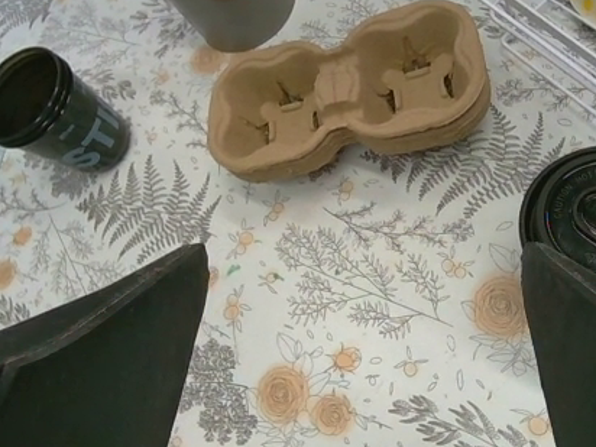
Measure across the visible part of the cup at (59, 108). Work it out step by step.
Real size ≈ 7.4 cm
Edges: (36, 154), (76, 75)
Size in pixels = √((76 − 36)² + (154 − 75)²) = 89 px
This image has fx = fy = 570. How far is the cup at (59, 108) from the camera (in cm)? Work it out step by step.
Depth = focal length × real size / size in pixels = 570 × 7.4 / 89 = 47.4 cm
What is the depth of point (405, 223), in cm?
43.5
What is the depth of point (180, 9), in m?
0.507
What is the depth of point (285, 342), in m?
0.429
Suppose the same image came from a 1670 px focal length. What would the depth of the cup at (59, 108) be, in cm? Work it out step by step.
Depth = focal length × real size / size in pixels = 1670 × 7.4 / 89 = 138.9 cm
